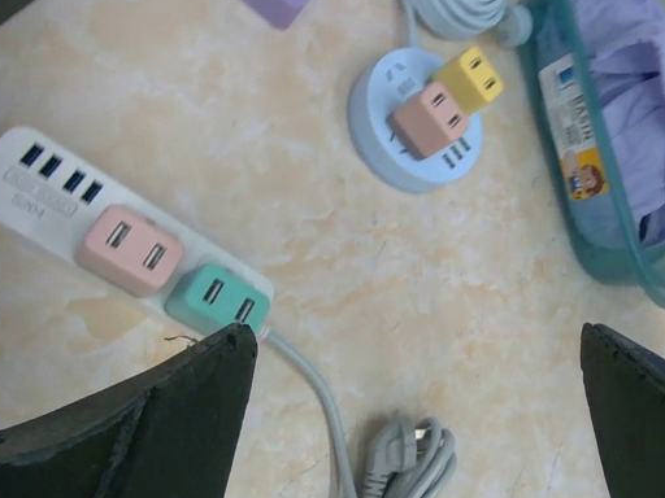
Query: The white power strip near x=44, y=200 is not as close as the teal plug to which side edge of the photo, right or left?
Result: right
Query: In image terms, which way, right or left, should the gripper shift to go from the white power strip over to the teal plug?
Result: right
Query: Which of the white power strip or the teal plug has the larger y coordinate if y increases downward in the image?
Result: the teal plug
